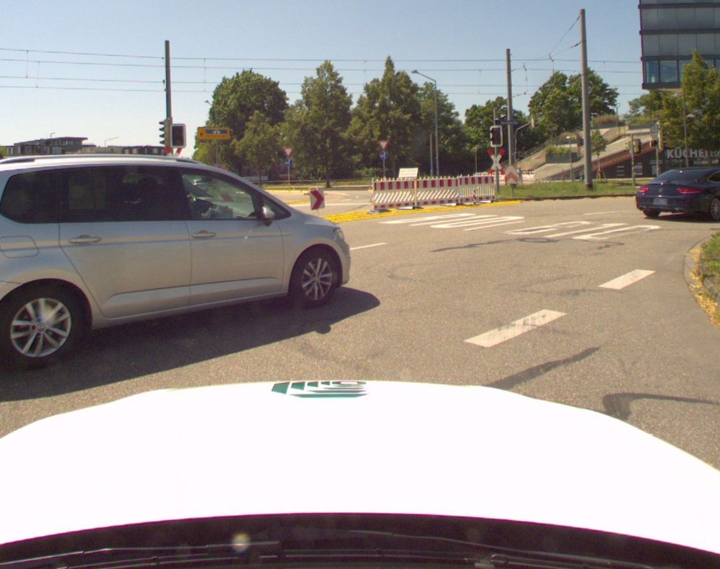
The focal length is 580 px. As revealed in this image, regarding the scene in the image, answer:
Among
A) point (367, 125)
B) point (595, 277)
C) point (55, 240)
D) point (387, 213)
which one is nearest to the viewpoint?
point (55, 240)

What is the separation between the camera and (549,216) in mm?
16815

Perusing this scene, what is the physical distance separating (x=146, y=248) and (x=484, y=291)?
396cm

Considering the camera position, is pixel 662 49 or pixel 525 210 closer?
pixel 525 210

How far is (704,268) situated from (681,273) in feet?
1.02

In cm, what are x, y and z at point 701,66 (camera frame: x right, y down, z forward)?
(2987, -1895, 5092)

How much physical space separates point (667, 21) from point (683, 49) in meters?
3.55

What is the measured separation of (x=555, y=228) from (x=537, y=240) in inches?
88.8

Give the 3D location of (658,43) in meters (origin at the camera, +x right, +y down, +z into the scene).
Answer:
(32.99, -26.41, 63.45)

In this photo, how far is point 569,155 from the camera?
226ft

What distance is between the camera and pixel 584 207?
64.7ft

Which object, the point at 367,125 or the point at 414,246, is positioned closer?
the point at 414,246

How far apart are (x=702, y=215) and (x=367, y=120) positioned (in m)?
42.4

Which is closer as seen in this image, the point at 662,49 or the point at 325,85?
the point at 325,85

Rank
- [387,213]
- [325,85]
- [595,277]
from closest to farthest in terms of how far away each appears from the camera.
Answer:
1. [595,277]
2. [387,213]
3. [325,85]

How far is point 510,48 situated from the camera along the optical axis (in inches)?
1357

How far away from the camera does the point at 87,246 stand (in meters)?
4.62

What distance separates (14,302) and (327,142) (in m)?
54.8

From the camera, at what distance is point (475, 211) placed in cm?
1896

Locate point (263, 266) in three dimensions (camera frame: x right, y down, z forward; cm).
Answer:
(-103, -20, 611)

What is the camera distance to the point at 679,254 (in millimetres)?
9867

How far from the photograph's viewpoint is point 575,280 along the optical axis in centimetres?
769

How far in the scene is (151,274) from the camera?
5014 mm
